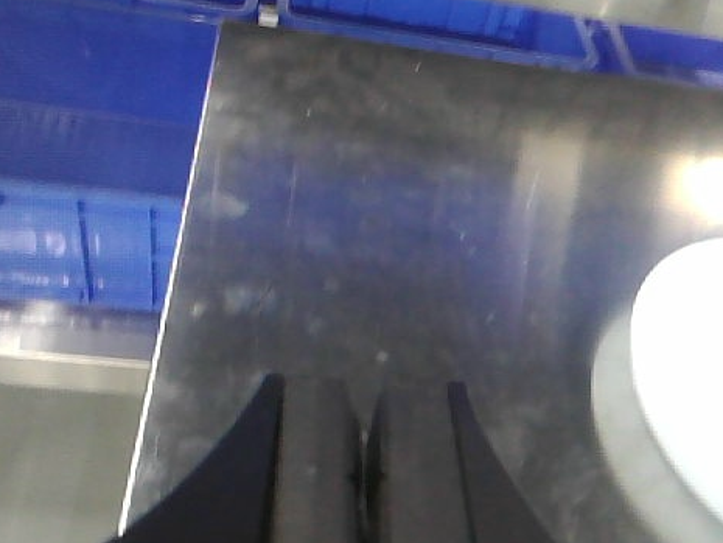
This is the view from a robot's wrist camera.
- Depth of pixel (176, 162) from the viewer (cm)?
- 97.9 cm
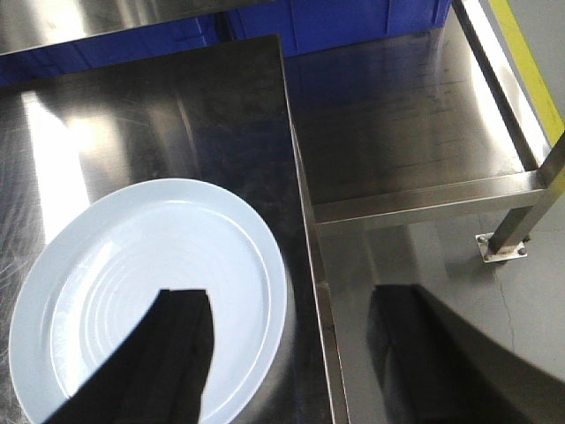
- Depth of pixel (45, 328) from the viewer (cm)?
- 29.8 cm
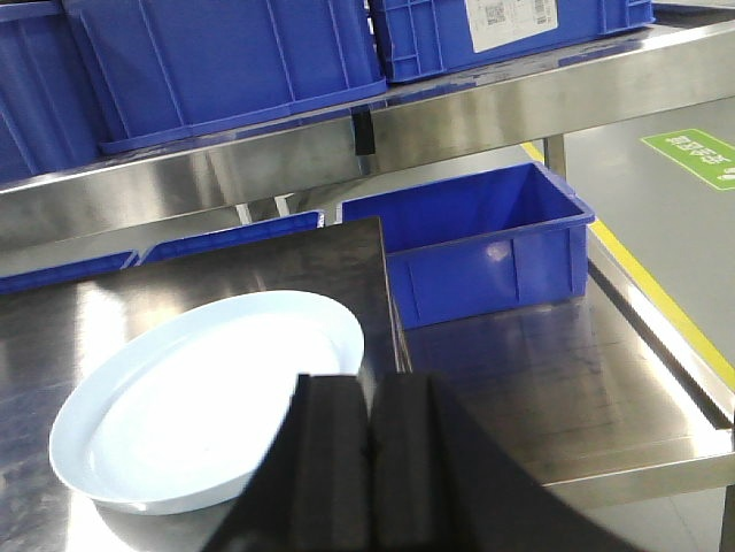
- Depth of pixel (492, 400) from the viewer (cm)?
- 90.9 cm
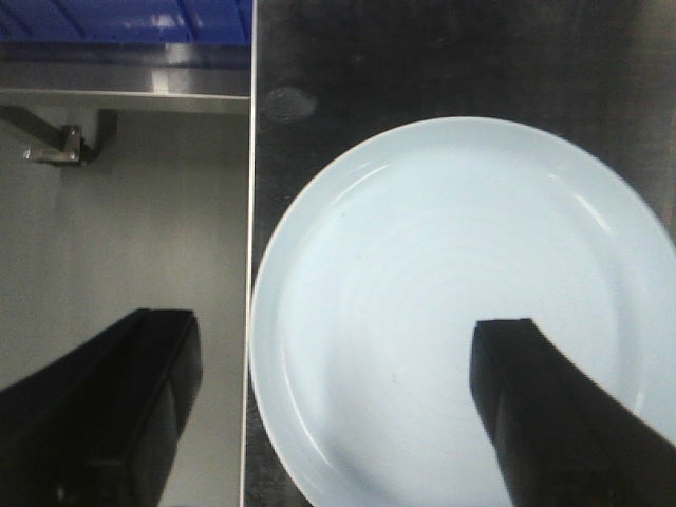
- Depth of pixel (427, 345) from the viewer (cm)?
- 22.7 cm
